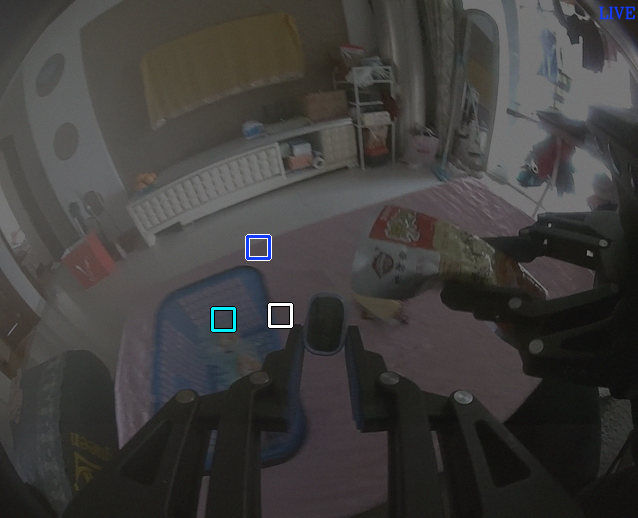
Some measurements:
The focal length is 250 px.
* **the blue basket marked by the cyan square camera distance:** 13.9 inches
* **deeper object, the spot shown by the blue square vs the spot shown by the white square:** the spot shown by the blue square
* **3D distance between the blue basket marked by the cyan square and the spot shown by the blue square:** 9.4 inches
